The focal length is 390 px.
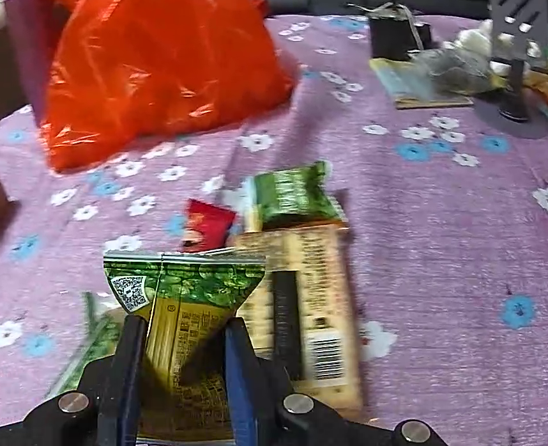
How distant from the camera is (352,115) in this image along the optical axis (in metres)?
0.332

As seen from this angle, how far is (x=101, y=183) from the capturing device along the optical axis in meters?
0.311

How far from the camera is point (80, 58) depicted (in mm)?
292

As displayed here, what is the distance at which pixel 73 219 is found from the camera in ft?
0.918

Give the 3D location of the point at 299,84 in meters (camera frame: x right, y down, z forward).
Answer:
(0.028, -0.128, 0.352)

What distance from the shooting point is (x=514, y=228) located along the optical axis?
8.54 inches

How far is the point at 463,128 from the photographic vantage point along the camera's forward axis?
0.302m

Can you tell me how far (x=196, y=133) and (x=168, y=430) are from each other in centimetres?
28.1

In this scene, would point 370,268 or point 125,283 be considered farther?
point 370,268

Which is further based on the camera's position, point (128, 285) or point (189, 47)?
point (189, 47)

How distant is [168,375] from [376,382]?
0.105 meters

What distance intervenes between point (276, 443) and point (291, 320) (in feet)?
0.334

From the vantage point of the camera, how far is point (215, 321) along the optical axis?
4.45 inches

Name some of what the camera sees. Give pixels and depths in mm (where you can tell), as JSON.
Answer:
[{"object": "phone stand", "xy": [515, 65]}, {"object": "small red packet", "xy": [208, 225], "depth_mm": 232}, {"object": "green packet", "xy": [291, 193], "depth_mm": 226}, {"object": "beige packet", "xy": [313, 295], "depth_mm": 184}]

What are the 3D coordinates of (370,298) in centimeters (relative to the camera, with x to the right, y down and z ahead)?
(5.2, 3.9, 20.0)

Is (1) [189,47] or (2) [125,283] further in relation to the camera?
(1) [189,47]

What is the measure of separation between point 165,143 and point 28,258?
15.7cm

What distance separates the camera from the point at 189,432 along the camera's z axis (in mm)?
102
